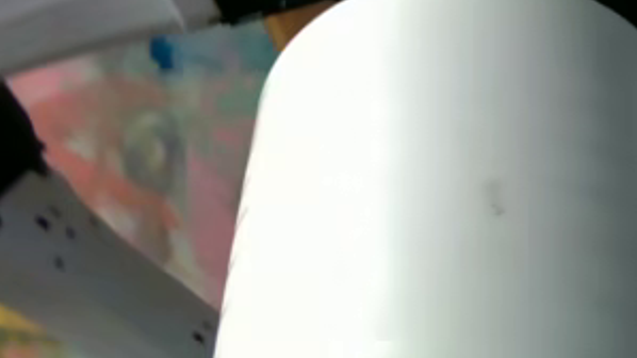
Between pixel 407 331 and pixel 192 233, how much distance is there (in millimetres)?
1064

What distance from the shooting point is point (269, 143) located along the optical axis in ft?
0.322

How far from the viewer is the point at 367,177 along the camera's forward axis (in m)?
0.081

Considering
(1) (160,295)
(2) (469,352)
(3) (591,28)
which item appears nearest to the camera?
(2) (469,352)

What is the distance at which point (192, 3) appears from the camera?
0.263 m

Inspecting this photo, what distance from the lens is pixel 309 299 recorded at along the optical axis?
0.077 metres

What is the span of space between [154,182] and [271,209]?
3.334ft

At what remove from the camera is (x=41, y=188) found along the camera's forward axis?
1.341 ft

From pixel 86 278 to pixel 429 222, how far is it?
0.361m

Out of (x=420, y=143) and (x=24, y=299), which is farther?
(x=24, y=299)

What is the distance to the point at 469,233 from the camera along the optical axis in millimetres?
73

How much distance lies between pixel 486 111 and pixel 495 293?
0.023 meters

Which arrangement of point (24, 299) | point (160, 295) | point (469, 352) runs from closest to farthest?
1. point (469, 352)
2. point (24, 299)
3. point (160, 295)

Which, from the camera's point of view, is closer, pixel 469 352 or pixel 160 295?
pixel 469 352

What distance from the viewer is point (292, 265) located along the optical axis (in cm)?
8.2

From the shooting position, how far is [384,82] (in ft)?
0.285

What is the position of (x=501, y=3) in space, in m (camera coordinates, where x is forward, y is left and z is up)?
(0.089, -0.024, 0.023)

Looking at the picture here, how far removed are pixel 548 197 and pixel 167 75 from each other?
98.0cm

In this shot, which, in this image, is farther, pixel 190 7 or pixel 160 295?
pixel 160 295

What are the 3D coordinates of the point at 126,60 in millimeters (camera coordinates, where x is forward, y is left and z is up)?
(1008, 254, 162)

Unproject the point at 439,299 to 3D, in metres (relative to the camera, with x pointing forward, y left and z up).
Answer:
(0.070, -0.013, -0.012)

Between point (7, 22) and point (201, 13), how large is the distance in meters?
0.079

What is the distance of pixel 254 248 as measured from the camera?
0.090m
